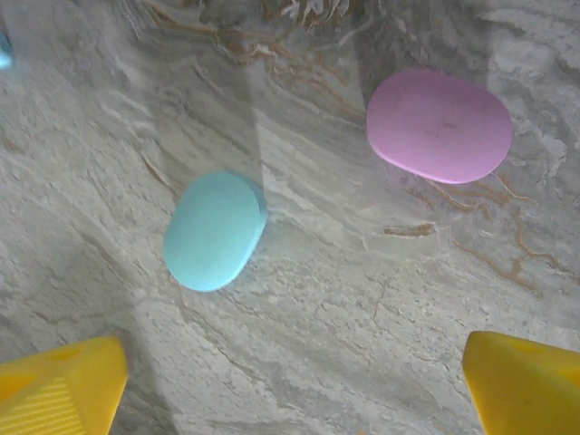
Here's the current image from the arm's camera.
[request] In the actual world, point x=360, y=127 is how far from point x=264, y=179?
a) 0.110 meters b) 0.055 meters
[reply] b
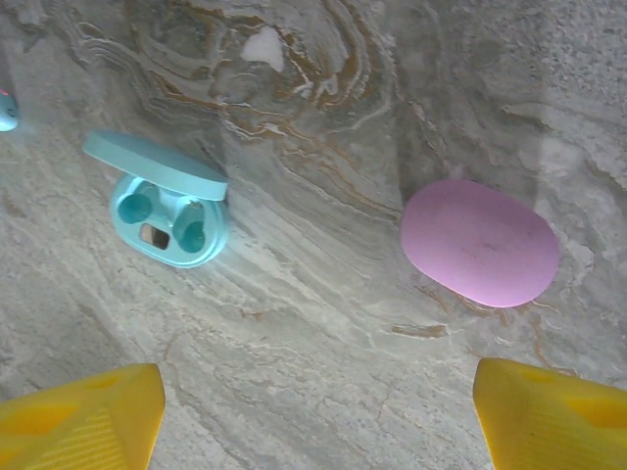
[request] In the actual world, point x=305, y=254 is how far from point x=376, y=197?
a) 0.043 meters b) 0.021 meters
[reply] a
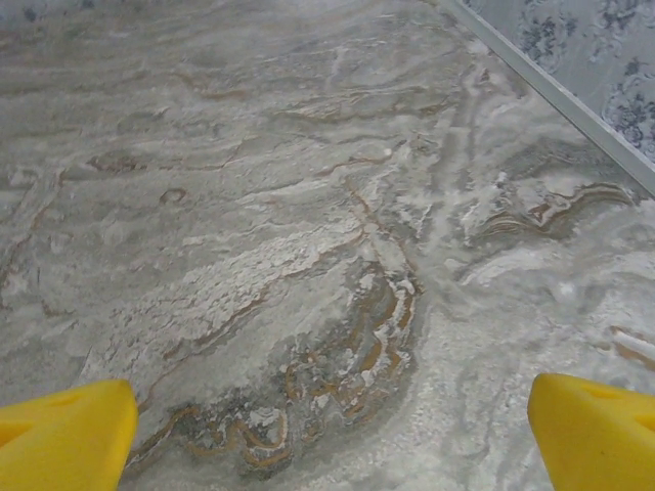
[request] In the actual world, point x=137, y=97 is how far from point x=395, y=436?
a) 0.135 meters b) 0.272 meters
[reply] b
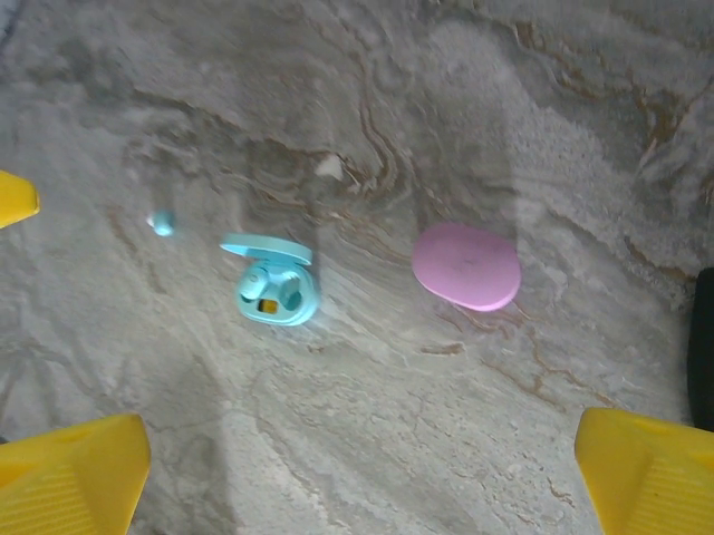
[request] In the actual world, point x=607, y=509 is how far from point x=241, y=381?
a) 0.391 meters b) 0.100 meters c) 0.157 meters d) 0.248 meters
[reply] d
